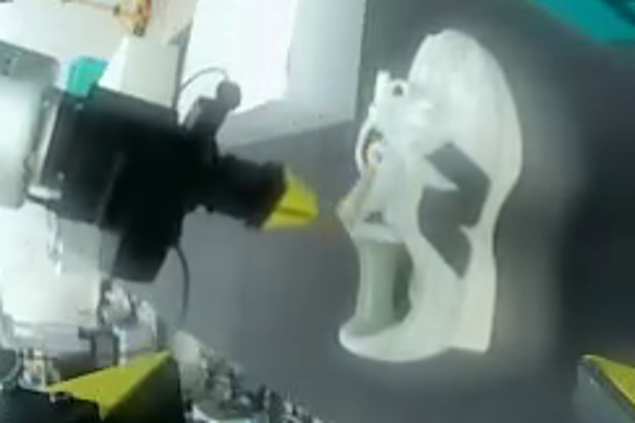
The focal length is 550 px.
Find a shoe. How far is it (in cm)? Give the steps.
Pixel: (440, 144)
Opposite edges: (400, 360), (457, 31)
Span in the image = √((457 - 400)² + (360 - 31)²) = 334 px
Actual span ≈ 28.4 cm
Distance from the camera = focal length × actual span / span in the image = 550 × 28.4 / 334 = 46.8 cm
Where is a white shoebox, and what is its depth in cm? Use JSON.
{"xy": [283, 3], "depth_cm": 62.9}
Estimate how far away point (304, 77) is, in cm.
60.7
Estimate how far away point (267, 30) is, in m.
0.651
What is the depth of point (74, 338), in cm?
329.7
